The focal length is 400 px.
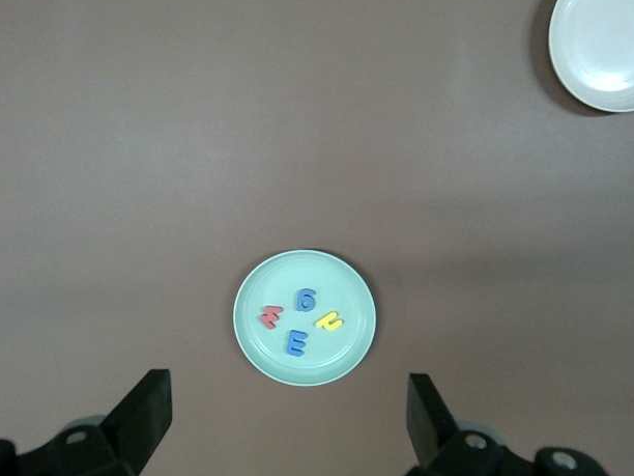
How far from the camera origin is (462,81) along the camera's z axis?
540mm

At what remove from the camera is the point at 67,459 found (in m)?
0.10

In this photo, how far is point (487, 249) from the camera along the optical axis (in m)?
0.57

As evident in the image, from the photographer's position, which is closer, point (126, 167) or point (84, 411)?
point (126, 167)

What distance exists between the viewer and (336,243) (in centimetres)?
57.2

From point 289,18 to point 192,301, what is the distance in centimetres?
41.3

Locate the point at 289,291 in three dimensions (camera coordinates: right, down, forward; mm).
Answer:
(-39, 77, 577)

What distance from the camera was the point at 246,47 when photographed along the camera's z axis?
533mm

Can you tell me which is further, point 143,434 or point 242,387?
point 242,387

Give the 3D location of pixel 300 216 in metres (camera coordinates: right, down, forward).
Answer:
(-0.023, -0.031, 0.566)

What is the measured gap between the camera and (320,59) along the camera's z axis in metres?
0.54

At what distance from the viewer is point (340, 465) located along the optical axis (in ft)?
2.04

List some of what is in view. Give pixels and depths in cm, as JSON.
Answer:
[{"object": "green plate", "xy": [304, 317], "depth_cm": 58.2}]

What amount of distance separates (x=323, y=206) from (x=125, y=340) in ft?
1.17

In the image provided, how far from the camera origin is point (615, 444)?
0.61 metres

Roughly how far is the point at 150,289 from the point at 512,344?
539mm

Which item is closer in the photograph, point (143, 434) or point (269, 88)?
point (143, 434)

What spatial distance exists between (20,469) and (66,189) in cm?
55.4
